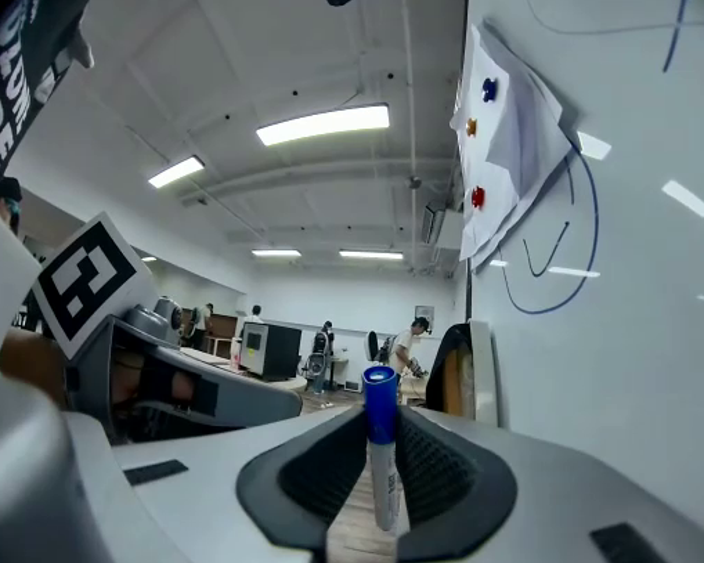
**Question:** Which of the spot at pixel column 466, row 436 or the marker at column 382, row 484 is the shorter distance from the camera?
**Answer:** The spot at pixel column 466, row 436.

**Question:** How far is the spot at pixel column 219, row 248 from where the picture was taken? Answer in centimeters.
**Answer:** 478.3 cm.

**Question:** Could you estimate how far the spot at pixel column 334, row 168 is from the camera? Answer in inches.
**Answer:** 111.9 in.

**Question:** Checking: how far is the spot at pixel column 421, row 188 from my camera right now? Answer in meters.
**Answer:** 2.732 m.

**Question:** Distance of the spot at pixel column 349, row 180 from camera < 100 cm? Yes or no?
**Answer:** No.

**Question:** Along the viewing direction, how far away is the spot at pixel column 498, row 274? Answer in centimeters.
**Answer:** 16.8 cm.

